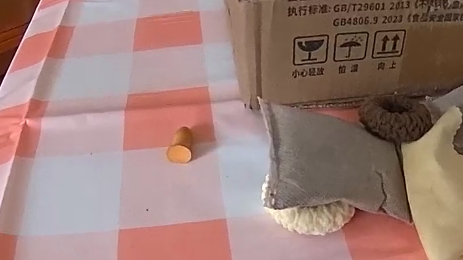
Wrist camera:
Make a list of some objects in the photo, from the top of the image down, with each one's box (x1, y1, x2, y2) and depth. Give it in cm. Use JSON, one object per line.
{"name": "brown hair scrunchie", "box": [359, 95, 433, 144], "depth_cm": 24.0}
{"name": "gray cloth pouch", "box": [260, 101, 411, 223], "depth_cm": 21.5}
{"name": "small orange cork", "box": [166, 127, 193, 164], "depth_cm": 24.8}

